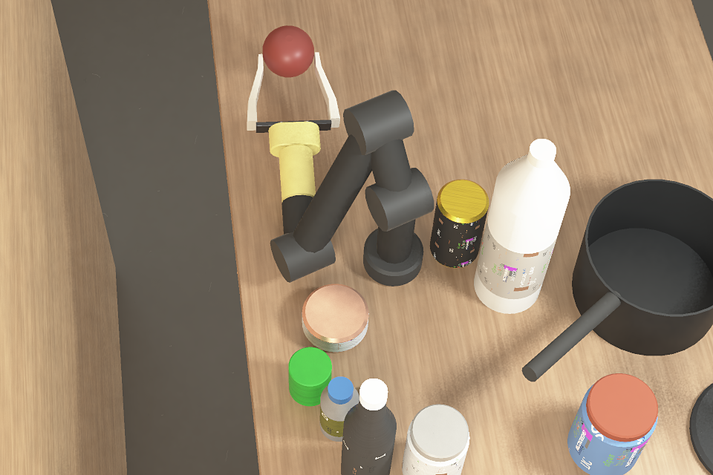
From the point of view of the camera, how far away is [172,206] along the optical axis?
2897mm

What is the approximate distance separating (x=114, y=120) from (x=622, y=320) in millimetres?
1646

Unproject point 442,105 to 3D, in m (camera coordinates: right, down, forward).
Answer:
(0.123, -0.190, 1.916)

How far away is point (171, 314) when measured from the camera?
276.1 centimetres

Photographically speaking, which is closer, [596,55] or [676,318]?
[676,318]

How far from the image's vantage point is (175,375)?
2691mm

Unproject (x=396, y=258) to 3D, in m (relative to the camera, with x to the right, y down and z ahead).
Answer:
(0.052, 0.027, 1.727)

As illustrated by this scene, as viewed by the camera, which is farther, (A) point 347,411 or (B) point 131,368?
(B) point 131,368

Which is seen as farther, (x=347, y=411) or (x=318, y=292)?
(x=318, y=292)

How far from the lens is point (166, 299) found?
277.9cm

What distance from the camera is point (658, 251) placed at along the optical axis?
5.896 feet

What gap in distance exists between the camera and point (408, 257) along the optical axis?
1.742 m

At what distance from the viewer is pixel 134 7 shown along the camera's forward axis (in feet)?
10.439

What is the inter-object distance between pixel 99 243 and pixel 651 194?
1.158 meters

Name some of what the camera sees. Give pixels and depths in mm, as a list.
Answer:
- bottle [336, 407]: 1573 mm
- can [335, 318]: 1693 mm

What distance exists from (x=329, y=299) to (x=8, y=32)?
512mm

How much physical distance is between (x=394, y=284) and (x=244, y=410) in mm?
986

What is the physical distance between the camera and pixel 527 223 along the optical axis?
1.553 m
